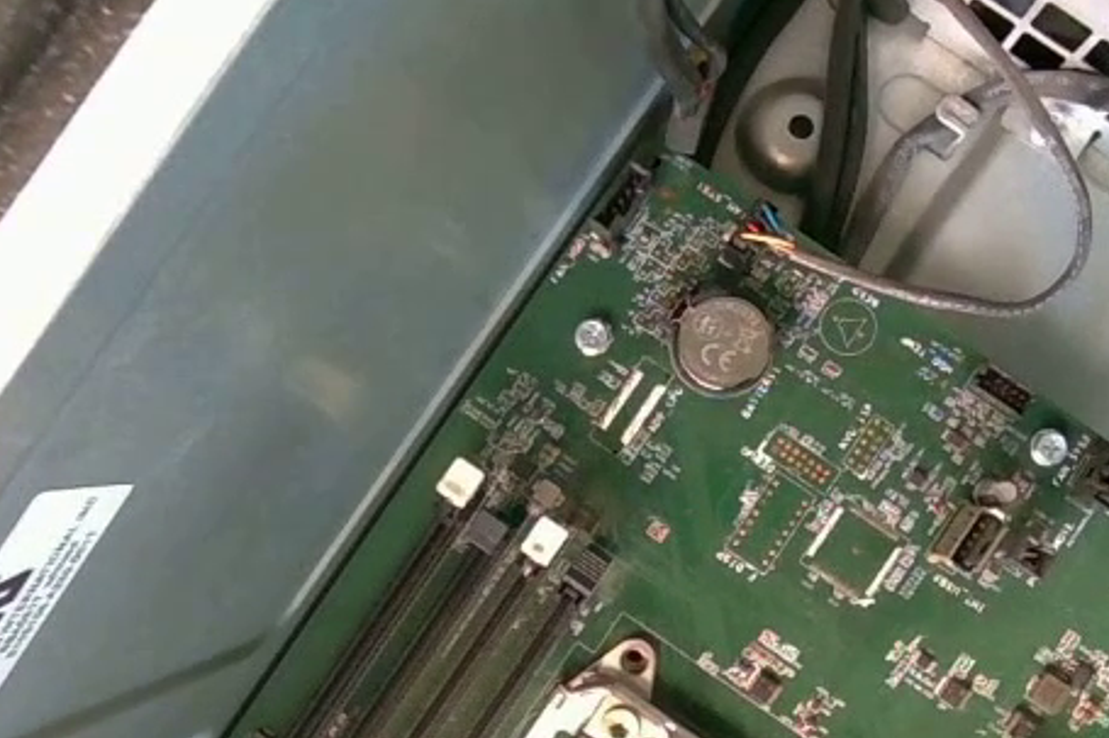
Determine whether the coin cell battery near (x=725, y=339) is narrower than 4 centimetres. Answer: Yep.
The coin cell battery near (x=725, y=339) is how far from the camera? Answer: About 0.203 metres.
